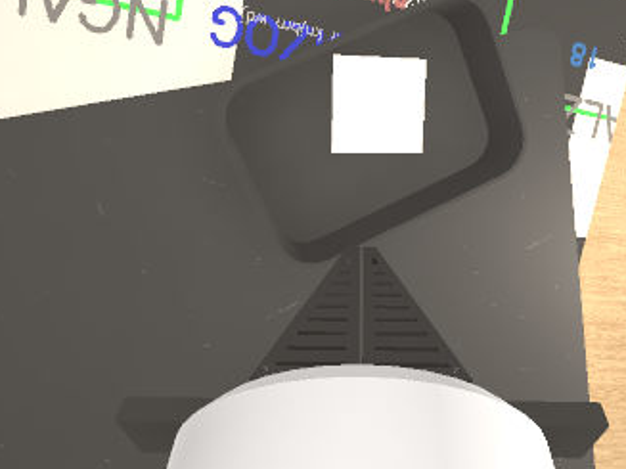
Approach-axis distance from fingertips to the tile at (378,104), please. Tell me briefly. About 16.9cm.
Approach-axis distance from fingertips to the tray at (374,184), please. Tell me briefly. About 14.3cm.
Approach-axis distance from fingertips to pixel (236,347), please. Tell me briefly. About 6.8cm.
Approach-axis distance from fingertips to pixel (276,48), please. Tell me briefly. About 18.0cm.
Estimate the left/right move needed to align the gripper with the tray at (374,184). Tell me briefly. Roughly 0.9cm right.
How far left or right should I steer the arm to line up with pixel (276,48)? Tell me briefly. Probably 5.5cm left.
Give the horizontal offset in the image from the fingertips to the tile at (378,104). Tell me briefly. It's 1.1cm right.
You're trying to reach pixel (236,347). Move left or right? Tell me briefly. For pixel (236,347), it's left.
